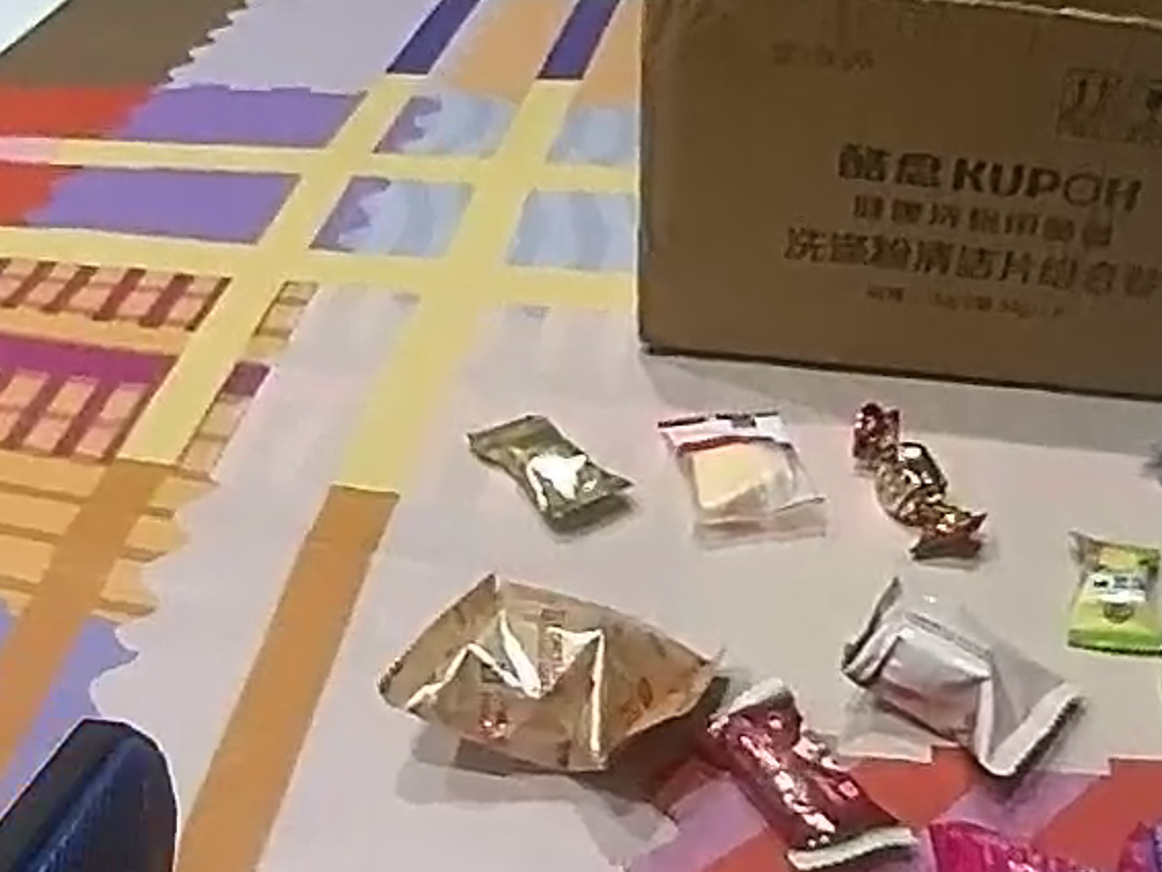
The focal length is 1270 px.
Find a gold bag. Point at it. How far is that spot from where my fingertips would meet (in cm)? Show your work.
Where the fingertips would meet: at (690, 703), depth ≈ 13.1 cm
Gold bag: at (543, 673), depth ≈ 31.6 cm
Forward = object depth - fingertip depth = 31.6 - 13.1 = 18.5 cm
Right of the fingertips ≈ -3.8 cm
Down from the fingertips ≈ 4.2 cm
Total distance = √(forward² + right² + down²) = √(18.5² + (-3.8)² + 4.2²) = 19.3 cm
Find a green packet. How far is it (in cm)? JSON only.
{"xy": [1107, 591], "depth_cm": 37.1}
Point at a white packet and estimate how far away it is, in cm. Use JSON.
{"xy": [953, 673], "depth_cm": 32.7}
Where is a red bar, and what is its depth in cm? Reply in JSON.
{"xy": [799, 776], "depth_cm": 31.2}
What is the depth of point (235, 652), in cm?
35.7
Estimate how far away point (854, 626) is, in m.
0.38
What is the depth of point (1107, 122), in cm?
39.0
